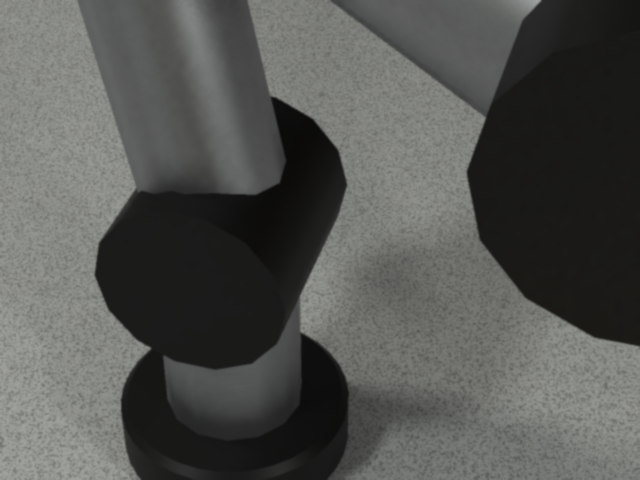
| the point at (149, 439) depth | 73.8 centimeters |
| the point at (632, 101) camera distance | 32.3 centimeters |
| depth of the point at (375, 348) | 84.3 centimeters |
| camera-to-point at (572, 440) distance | 78.5 centimeters |
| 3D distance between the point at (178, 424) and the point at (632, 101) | 46.8 centimeters |
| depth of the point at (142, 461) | 74.2 centimeters |
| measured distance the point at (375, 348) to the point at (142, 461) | 17.2 centimeters |
